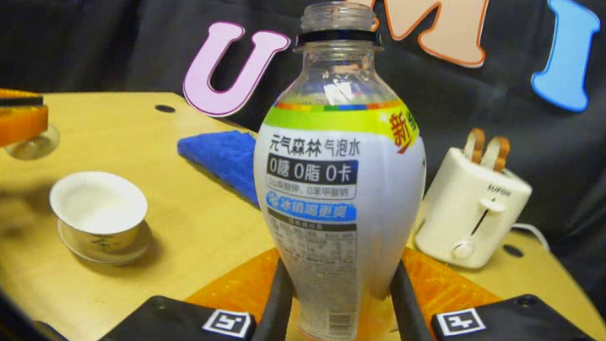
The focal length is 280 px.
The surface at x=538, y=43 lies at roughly 436 mm from the camera.
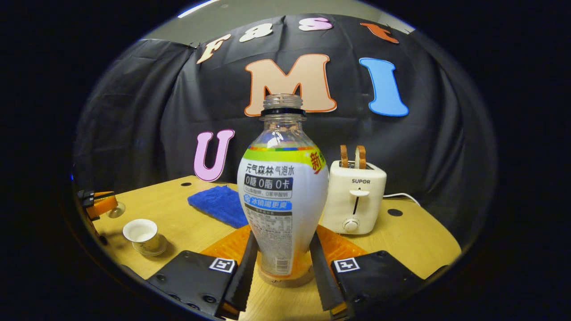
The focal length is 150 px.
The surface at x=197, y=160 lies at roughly 824 mm from the camera.
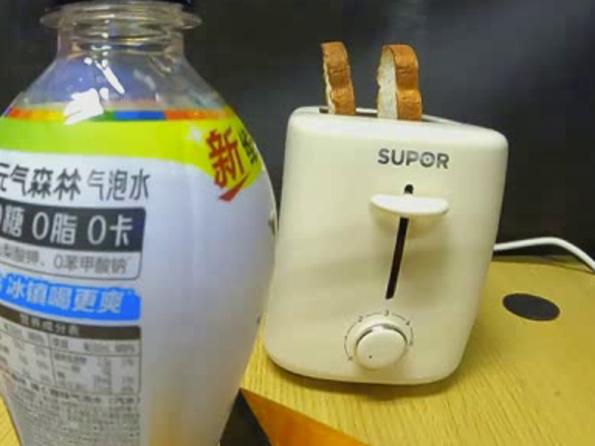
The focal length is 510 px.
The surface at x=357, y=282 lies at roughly 273 mm from the camera.
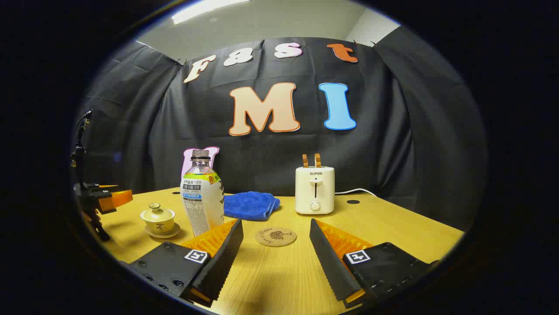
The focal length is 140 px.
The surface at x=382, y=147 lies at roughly 724 mm from the camera.
